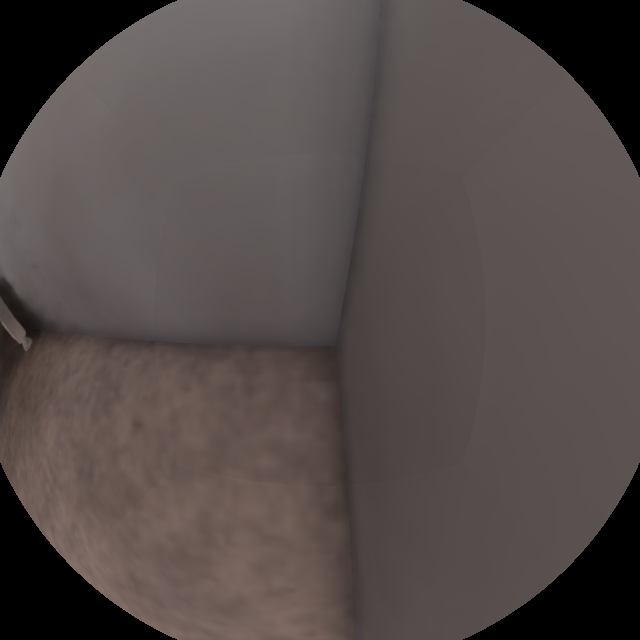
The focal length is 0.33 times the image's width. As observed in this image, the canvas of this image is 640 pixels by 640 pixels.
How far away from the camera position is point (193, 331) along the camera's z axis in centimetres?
19.2

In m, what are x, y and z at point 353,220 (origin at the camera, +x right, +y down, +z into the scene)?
(0.021, -0.061, 0.119)

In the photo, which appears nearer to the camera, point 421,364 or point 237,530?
point 421,364

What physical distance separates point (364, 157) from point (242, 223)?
0.082 m

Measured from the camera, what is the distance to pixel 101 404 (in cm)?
13.6

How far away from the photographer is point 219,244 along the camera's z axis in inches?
4.93

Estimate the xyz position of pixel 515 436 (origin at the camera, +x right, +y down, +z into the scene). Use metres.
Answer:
(0.029, 0.017, 0.018)

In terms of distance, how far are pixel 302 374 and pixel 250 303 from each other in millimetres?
81

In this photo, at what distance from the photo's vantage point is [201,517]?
95 mm

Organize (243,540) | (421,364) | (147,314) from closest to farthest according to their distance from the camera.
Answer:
(421,364)
(243,540)
(147,314)

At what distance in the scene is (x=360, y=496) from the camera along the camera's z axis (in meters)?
0.091

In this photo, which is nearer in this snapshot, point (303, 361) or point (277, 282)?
point (277, 282)

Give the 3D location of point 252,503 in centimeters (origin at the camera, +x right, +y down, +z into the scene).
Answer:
(-5.2, 14.1, 11.3)

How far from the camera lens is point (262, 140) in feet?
0.260

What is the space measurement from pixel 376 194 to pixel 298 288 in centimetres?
9.4

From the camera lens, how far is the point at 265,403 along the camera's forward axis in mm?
173

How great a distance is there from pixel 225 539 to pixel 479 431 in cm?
19.0

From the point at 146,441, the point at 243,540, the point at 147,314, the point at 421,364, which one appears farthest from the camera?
the point at 147,314

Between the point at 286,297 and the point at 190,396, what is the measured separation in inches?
5.27

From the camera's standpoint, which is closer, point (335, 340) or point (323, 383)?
point (323, 383)

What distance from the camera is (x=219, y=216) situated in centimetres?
11.0

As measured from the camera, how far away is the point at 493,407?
24mm

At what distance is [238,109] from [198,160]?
3.7 cm
